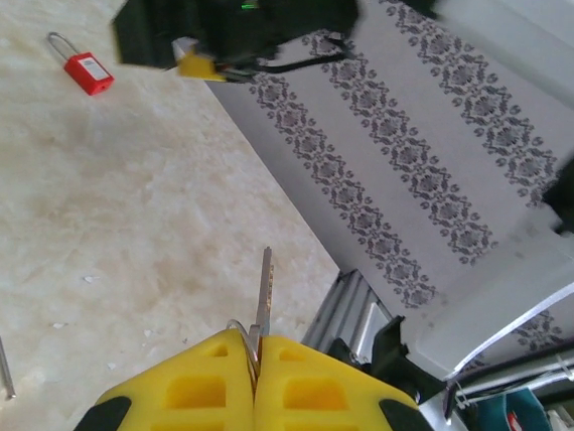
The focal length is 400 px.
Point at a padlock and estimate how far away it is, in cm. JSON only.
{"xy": [82, 66], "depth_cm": 47.0}
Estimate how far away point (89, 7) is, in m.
0.582
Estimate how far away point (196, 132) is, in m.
0.618
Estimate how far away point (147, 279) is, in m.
0.400
